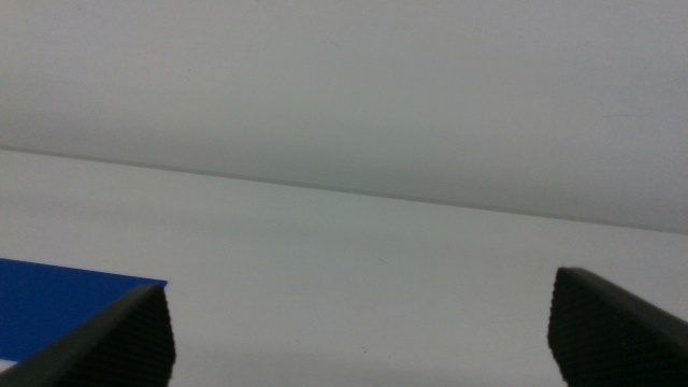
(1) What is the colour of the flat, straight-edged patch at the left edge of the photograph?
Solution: Blue
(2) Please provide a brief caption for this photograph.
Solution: Gripper view of a mostly bare surface
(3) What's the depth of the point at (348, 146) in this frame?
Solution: 66.1 centimeters
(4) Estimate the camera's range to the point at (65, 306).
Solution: 38.4 centimeters
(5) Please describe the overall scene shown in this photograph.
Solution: The view shows a plain, pale area divided by a slightly sloping line, with a greyer region above it. A flat, straight-edged coloured patch is partly visible at the left edge. Two dark gripper fingers extend into the view from the lower corners.
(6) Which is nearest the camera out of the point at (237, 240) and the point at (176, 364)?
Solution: the point at (176, 364)
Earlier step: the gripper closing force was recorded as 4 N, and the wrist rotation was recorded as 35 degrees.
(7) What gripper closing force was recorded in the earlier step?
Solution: The recorded gripper closing force was 4 N.
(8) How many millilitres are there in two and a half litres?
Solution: 2,500 millilitres
